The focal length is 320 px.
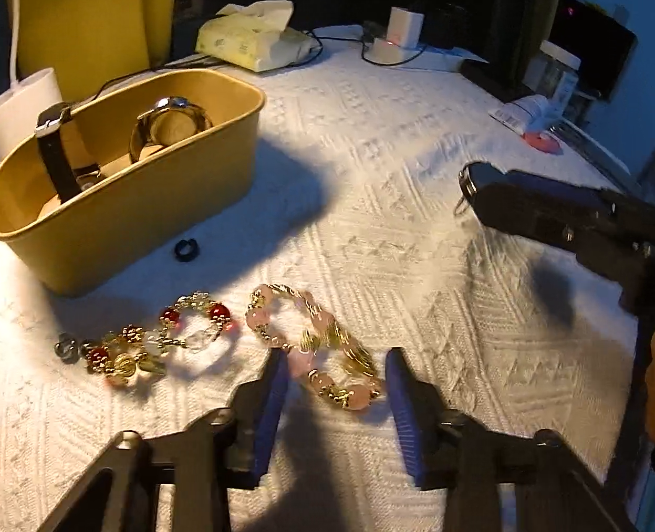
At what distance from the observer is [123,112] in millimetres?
176

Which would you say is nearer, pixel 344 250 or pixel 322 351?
pixel 322 351

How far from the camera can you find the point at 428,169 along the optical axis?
220 millimetres

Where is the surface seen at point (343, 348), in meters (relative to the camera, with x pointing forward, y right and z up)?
(0.132, 0.006, -0.035)

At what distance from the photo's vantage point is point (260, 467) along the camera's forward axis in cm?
6.8

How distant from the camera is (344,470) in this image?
4.02 inches

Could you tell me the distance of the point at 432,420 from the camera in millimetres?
76

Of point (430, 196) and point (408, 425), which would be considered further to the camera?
point (430, 196)

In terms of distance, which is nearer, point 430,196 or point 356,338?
point 356,338

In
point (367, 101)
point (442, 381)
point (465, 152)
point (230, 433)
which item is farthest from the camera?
point (367, 101)

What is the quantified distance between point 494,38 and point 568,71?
56.6 cm

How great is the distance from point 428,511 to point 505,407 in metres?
0.06

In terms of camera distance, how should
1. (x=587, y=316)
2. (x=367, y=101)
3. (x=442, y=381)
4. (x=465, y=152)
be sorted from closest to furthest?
(x=442, y=381) < (x=587, y=316) < (x=465, y=152) < (x=367, y=101)

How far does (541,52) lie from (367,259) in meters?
0.44

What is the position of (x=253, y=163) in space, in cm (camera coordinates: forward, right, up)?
(17.8, -4.3, 6.0)

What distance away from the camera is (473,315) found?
14.9cm

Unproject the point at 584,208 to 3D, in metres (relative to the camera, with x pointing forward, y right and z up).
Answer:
(0.083, 0.087, 0.020)

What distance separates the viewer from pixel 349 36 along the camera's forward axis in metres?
0.46

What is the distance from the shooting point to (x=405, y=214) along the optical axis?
0.616 ft

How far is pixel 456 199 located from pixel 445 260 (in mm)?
60

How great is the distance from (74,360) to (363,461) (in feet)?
0.44

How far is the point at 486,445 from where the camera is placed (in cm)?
6.2

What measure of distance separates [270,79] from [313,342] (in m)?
0.30
